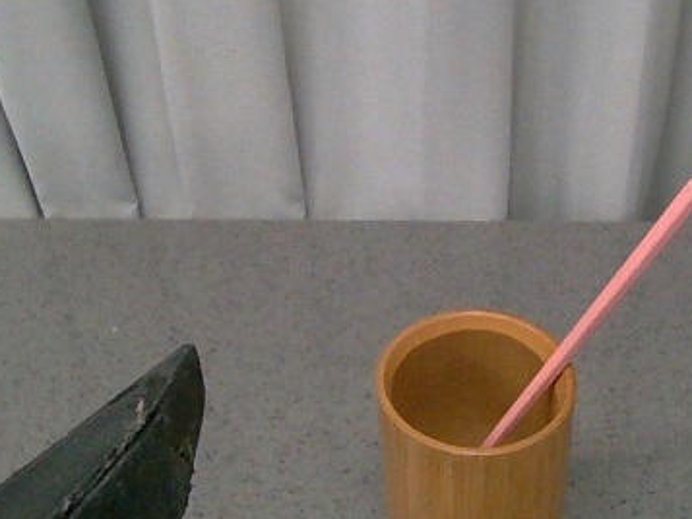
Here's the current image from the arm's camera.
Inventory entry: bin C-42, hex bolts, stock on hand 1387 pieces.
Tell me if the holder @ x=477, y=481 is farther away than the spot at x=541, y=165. No.
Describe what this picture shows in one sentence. A round wooden cup with a pink stick leaning in it stands on a speckled grey surface in front of a pale grey curtain, with a dark gripper finger at the lower left.
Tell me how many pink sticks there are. One
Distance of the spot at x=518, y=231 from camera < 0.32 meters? No.
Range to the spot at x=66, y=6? 0.565 meters.
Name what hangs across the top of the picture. A pale grey curtain
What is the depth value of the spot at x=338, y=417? 0.473 meters.
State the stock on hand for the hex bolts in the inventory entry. 1387 pieces
